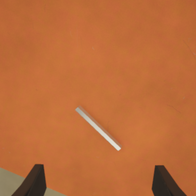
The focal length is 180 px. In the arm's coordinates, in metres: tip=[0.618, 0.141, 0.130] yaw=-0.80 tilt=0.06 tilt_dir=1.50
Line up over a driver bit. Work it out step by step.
Driver bit: pixel (98, 127)
Spot straight below the gripper: (101, 136)
Offset right in the picture: about -0.002 m
Offset up in the picture: about 0.012 m
Picture right, in the arm's axes = (cos(yaw), sin(yaw)) = (cos(-0.80), sin(-0.80)) = (0.697, -0.717)
Picture up, in the arm's axes = (-sin(yaw), cos(yaw)) = (0.717, 0.697)
Move = offset right * picture right + offset up * picture up = -0.002 * (0.697, -0.717) + 0.012 * (0.717, 0.697) = (0.007, 0.010) m
New position = tip + move = (0.618, 0.141) + (0.007, 0.010) = (0.625, 0.151) m
Distance to move = sqrt(0.007^2 + 0.010^2) = 0.012 m
Lined up already (within 0.02 m)? 0.012 < 0.02, so yes
